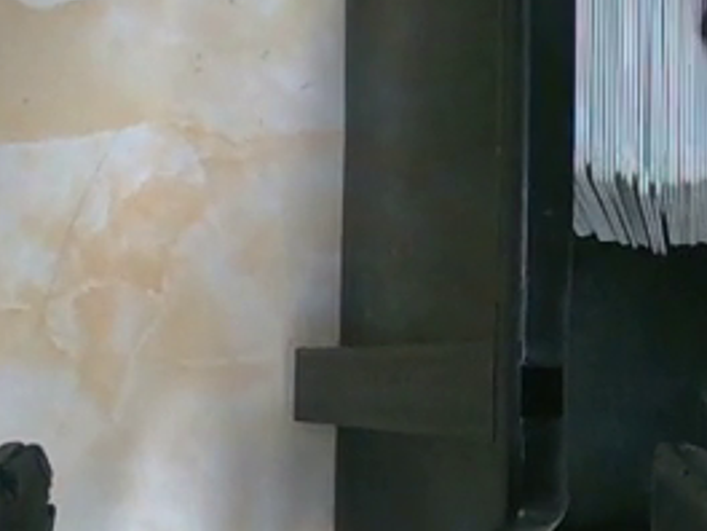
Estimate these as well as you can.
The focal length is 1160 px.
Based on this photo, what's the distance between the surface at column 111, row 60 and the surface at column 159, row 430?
About 69 millimetres apart.
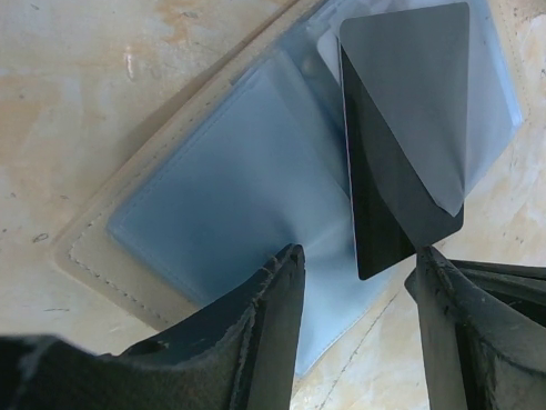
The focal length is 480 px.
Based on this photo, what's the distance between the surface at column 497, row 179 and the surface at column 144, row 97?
About 154 millimetres apart.
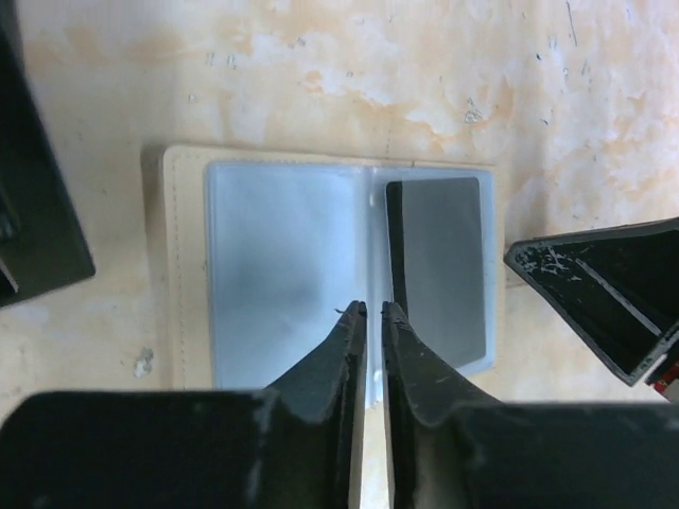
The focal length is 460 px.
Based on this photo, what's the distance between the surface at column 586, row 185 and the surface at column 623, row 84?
About 78 millimetres apart.
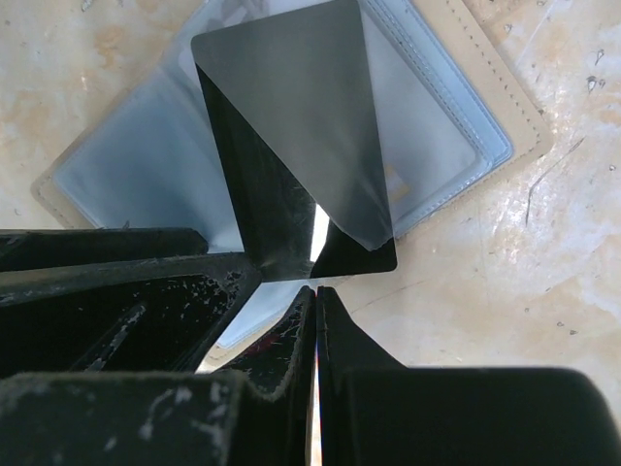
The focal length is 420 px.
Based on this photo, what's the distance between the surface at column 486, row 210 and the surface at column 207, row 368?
About 138 millimetres apart.
